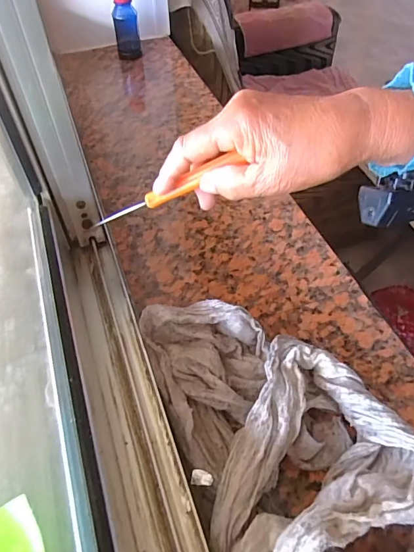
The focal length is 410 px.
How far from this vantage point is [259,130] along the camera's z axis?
10.15 inches

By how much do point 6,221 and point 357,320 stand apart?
0.379m

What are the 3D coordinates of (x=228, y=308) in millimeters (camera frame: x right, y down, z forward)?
(17, 26, 325)

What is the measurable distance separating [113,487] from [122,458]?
0.060ft

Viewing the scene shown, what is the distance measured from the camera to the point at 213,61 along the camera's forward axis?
91.5 cm

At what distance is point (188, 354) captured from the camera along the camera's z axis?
317 millimetres

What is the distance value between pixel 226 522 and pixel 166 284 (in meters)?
0.213

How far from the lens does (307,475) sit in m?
0.290

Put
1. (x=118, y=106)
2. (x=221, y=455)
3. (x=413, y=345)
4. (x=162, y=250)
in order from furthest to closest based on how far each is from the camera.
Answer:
(x=413, y=345) → (x=118, y=106) → (x=162, y=250) → (x=221, y=455)

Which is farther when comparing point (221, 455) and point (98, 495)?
point (221, 455)

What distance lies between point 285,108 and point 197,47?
734mm

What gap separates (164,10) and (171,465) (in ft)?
2.516

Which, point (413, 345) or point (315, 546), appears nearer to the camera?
point (315, 546)

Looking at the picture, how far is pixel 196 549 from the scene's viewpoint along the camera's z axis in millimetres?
247

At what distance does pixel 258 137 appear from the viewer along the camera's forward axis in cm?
25.9

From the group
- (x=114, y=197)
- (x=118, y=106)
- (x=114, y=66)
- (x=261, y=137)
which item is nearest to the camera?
(x=261, y=137)

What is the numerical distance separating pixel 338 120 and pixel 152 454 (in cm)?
25.2

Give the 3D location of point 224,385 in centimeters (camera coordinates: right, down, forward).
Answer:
(1.3, 8.3, 30.8)

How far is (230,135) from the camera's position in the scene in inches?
10.36

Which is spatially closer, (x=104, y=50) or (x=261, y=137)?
(x=261, y=137)

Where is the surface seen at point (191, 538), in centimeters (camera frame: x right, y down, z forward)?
(-0.9, 16.1, 25.1)

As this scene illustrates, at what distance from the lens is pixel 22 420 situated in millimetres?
313

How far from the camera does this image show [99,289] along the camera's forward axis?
36.9 centimetres
